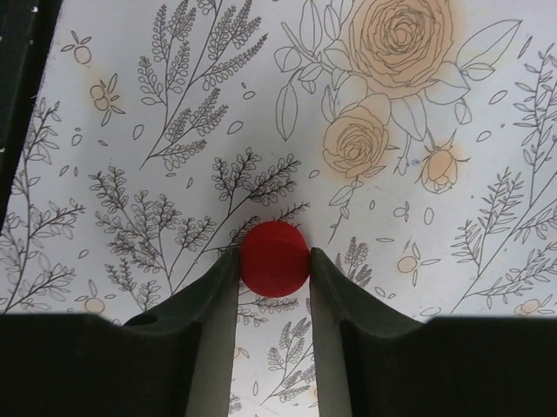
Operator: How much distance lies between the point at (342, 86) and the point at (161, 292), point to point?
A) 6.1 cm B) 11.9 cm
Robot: B
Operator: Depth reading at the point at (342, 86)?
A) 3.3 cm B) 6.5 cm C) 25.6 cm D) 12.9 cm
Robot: D
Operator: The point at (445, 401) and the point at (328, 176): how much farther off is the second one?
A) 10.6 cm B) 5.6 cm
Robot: A
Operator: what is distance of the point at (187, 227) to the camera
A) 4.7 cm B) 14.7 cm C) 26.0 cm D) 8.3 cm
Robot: B
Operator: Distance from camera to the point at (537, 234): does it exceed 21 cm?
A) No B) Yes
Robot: A
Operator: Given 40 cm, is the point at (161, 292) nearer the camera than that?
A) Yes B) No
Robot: A
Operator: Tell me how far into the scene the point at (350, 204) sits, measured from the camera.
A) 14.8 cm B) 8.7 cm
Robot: A
